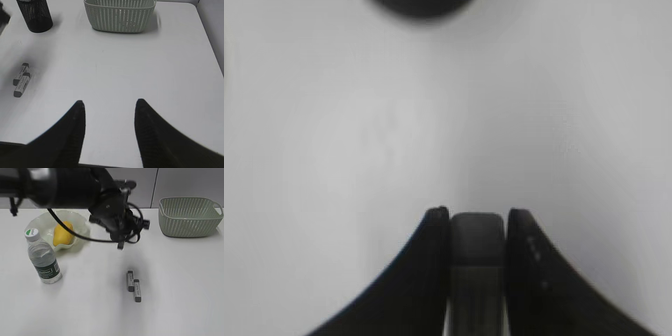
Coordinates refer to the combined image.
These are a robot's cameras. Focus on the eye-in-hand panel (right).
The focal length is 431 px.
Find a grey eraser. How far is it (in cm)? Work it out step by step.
Location: (477, 251)
Edge pixels: (451, 281), (503, 283)
Apparent size = sqrt((503 - 451)**2 + (283 - 281)**2) = 52 px
Real size ~ 1.3 cm
Distance = focal length * real size / apparent size = 431 * 1.3 / 52 = 10.8 cm
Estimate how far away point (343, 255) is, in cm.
21.0
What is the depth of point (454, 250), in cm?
10.8
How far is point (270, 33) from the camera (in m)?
0.219
